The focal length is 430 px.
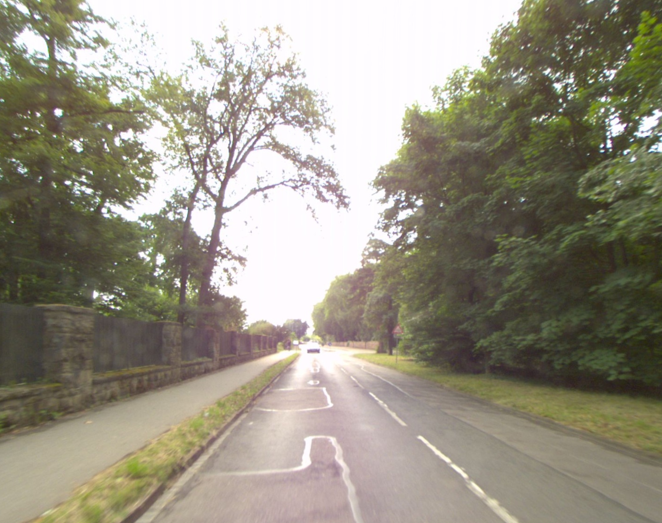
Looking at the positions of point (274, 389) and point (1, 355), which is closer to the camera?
point (1, 355)

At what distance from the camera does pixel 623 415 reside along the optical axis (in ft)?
31.1

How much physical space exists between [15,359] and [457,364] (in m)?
20.2

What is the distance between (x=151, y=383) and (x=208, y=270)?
1879cm

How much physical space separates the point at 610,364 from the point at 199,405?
10.6 meters

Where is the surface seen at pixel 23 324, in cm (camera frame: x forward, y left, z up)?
(679, 518, -104)

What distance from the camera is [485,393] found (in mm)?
13977

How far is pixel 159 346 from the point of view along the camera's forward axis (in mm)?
12919

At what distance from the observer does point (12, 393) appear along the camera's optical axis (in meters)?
6.35

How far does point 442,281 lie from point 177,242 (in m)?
18.9

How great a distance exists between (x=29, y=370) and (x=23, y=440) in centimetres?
129

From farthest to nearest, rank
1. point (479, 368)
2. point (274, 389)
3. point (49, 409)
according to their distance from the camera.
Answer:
point (479, 368) > point (274, 389) > point (49, 409)

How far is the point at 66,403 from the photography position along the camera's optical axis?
24.0ft

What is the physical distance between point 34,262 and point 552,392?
16.4 m

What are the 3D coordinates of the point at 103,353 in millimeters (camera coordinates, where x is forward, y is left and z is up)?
(9387, 5292, -2122)

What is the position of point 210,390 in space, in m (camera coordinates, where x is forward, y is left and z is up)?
(12.93, 3.88, -4.10)

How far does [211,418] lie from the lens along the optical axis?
26.3 feet

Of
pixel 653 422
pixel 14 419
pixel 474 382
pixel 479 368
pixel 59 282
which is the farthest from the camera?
pixel 479 368

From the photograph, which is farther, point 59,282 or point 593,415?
point 59,282

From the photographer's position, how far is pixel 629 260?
17.7 metres

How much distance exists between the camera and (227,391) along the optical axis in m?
13.0

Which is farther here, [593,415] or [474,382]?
[474,382]

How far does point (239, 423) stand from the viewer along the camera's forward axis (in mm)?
8708
